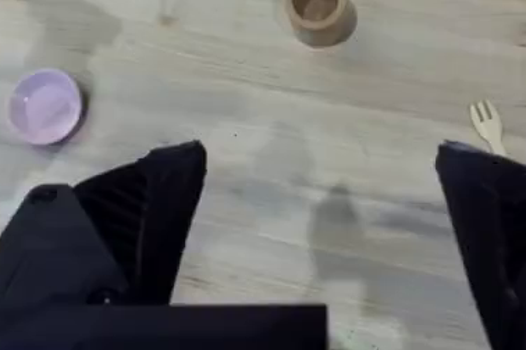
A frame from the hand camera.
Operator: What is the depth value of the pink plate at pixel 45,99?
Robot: It's 52.9 centimeters away.
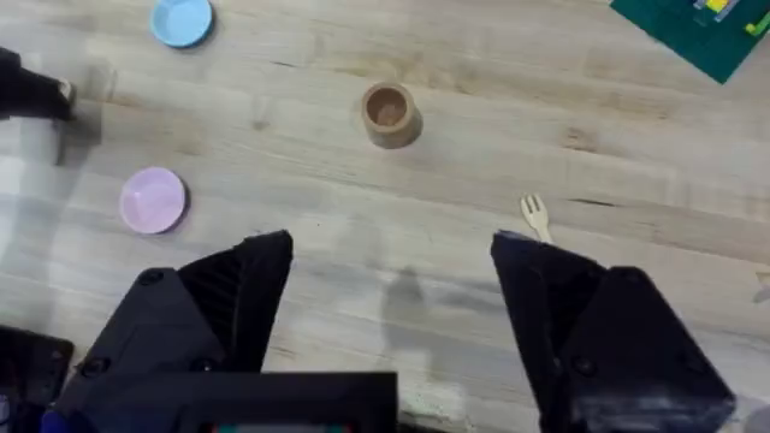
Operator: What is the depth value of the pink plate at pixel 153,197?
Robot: It's 52.9 centimeters away.
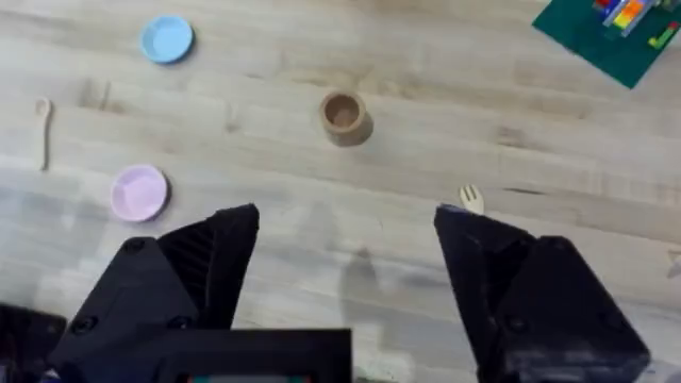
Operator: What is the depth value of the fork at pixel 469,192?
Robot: It's 51.0 centimeters away.
